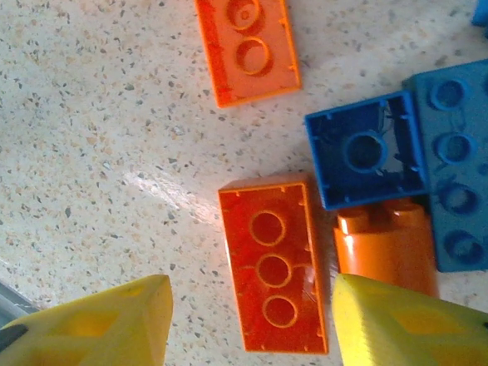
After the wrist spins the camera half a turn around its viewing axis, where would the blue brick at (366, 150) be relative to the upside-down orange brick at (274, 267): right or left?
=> left
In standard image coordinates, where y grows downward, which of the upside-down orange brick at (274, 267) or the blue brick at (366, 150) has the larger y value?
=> the upside-down orange brick
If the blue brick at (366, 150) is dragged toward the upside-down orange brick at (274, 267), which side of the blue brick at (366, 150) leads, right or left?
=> left
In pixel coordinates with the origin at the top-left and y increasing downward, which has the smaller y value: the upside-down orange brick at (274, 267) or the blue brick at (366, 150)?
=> the blue brick
